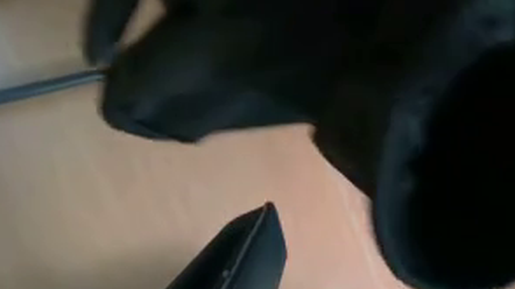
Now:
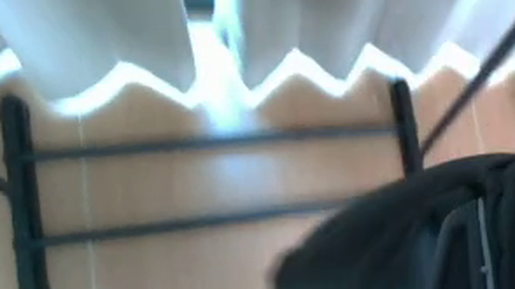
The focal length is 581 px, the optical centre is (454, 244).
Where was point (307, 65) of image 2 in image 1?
out of view
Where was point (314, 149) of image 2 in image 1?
[24, 6]
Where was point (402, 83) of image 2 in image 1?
out of view
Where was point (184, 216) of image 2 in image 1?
out of view
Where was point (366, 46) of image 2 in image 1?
out of view
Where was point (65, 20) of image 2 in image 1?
out of view
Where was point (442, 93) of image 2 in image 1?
out of view
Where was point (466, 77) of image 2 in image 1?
out of view
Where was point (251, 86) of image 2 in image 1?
out of view
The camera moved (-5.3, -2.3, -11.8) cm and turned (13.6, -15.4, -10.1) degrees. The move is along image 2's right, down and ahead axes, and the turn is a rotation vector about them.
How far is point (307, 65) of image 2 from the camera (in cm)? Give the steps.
Same point in image 1: out of view, so can't triangulate
Estimated depth ≈ 131.5 cm
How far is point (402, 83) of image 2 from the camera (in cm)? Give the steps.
Same point in image 1: out of view, so can't triangulate
Estimated depth ≈ 135.4 cm
